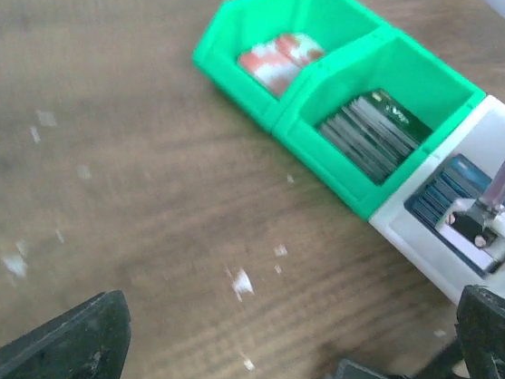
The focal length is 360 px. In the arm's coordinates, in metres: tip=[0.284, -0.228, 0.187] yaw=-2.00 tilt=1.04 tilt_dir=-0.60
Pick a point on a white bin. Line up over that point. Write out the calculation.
White bin: pixel (410, 233)
Going straight down, the gripper lands at: (221, 372)
Error right in the picture ~ 0.139 m
Error up in the picture ~ 0.101 m
Picture right, in the arm's axes = (cos(yaw), sin(yaw)) = (cos(-2.00), sin(-2.00)) = (-0.416, -0.909)
Picture up, in the arm's axes = (-sin(yaw), cos(yaw)) = (0.909, -0.416)
Move = error right * picture right + error up * picture up = 0.139 * (-0.416, -0.909) + 0.101 * (0.909, -0.416) = (0.034, -0.168) m
New position = tip + move = (0.284, -0.228) + (0.034, -0.168) = (0.318, -0.396) m
Length of the move = sqrt(0.034**2 + (-0.168)**2) = 0.171 m
Lined up to begin with (within 0.02 m)? 0.171 >= 0.02, so no
